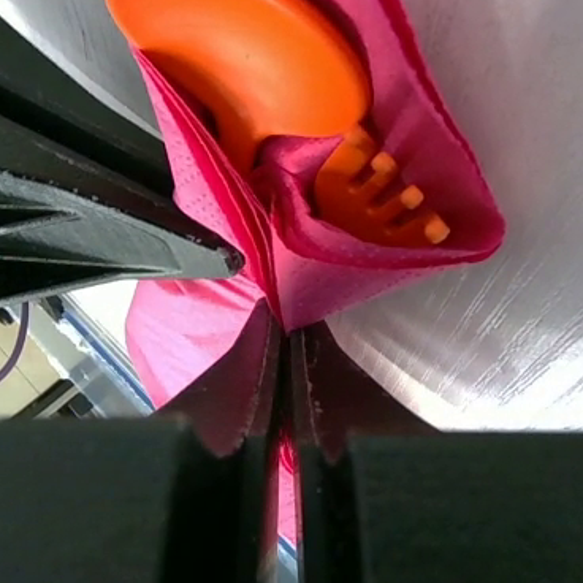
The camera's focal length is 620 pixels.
**Question:** Which direction, right or left, is a sideways-moving arm going if it passes over the orange spoon at (236, 27) before the fork at (395, 194)?
[A] left
[B] right
**Answer:** [B]

**Question:** If someone meant to list the fork at (395, 194) and the orange spoon at (236, 27) from right to left but mistakenly went left to right, which would they name first, the fork at (395, 194) or the orange spoon at (236, 27)?
[A] the fork
[B] the orange spoon
**Answer:** [B]

**Question:** Reading the picture downward from its upper edge, which comes last, the fork at (395, 194) or the orange spoon at (236, 27)?
[A] the orange spoon
[B] the fork
**Answer:** [B]

